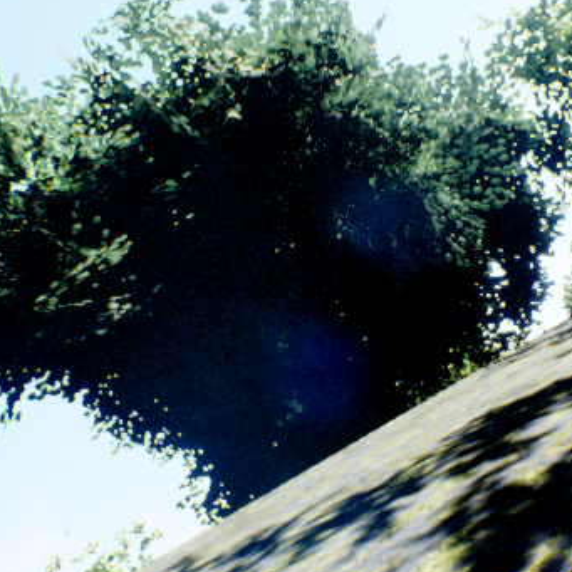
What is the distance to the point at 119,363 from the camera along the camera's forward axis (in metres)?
20.1

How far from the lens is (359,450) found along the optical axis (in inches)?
338

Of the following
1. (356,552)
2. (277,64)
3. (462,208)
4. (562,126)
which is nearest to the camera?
(356,552)

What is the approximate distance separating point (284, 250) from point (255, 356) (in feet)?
25.5

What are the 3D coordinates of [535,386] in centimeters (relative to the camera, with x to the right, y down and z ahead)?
(303, 122, 619)

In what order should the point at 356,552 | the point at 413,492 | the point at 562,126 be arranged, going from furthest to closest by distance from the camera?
the point at 562,126, the point at 413,492, the point at 356,552

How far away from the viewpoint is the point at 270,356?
22.8 meters

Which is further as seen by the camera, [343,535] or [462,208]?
[462,208]

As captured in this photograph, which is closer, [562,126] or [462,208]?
[462,208]

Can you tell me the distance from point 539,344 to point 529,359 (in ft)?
8.23

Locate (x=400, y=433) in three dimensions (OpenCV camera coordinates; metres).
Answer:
(1.80, 2.29, 8.17)

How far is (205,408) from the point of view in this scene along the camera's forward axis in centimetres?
1904

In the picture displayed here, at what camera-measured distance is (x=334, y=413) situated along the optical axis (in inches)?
849

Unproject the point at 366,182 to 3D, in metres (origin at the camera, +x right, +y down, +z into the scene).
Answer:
(2.62, -3.30, 16.84)

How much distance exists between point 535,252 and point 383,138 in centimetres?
1035

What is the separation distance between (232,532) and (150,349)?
10.6 m

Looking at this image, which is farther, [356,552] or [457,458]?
[457,458]

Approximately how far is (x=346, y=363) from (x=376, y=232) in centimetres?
545

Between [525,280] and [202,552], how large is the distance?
70.3 feet

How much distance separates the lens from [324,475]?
7674 millimetres

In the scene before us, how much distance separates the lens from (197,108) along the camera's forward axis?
19.7 meters

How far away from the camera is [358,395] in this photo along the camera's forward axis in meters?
22.5

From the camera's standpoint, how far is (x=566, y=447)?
3.27m
